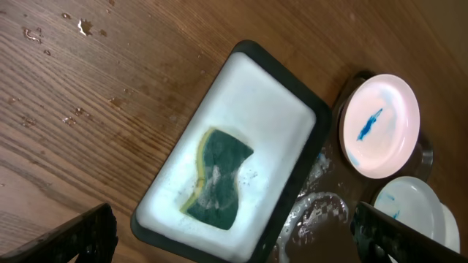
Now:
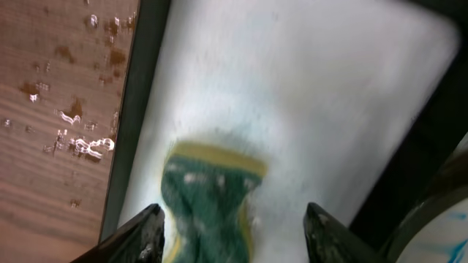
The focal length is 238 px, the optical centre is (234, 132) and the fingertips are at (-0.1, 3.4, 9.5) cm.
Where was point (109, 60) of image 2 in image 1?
[167, 98]
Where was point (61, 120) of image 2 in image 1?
[124, 123]
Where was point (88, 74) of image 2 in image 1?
[153, 102]
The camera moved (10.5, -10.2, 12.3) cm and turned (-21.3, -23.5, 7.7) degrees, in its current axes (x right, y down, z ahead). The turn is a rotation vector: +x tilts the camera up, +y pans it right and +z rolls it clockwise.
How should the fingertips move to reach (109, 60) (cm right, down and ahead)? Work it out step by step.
Same point in image 1: (167, 98)
Lens distortion: small
Corrected for the turn = (167, 98) rotated by (21.3, 23.5, -7.7) degrees = (254, 4)
Shift in x = 254 - 109 = 145 px
Pixels from centre = 254 - 234 = 20 px
Depth = (focal length · move right - pixels from centre · move ahead) / shift = (238 · 10.5 - 20 · 12.3) / 145 = (2499 - 246) / 145 = 2253 / 145 = 15.5 cm
Right of the camera = (x - centre x) · depth / focal length = (109 - 234) · 15.5 / 238 = -8.1 cm
Down from the camera = (y - centre y) · depth / focal length = (60 - 132) · 15.5 / 238 = -4.7 cm
Offset = (right, down, depth) - fingertips = (-8.1, -4.7, 15.5) - (-0.1, 3.4, 9.5) = (-8.0, -8.1, 6.0) cm
If I closed now, would that point be between the fingertips? no
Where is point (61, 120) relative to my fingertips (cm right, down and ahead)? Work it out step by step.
Same point in image 1: (124, 123)
Lens distortion: small
Corrected for the turn = (124, 123) rotated by (21.3, 23.5, -7.7) degrees = (219, 42)
Shift in x = 219 - 61 = 158 px
Pixels from centre = 219 - 234 = -15 px
Depth = (focal length · move right - pixels from centre · move ahead) / shift = (238 · 10.5 - (-15) · 12.3) / 158 = (2499 - (-184.5)) / 158 = 2683.5 / 158 = 17.0 cm
Right of the camera ≈ -12.5 cm
Down from the camera ≈ -0.8 cm
Offset = (right, down, depth) - fingertips = (-12.5, -0.8, 17.0) - (-0.1, 3.4, 9.5) = (-12.4, -4.2, 7.5) cm
If I closed now, would that point be between the fingertips? no
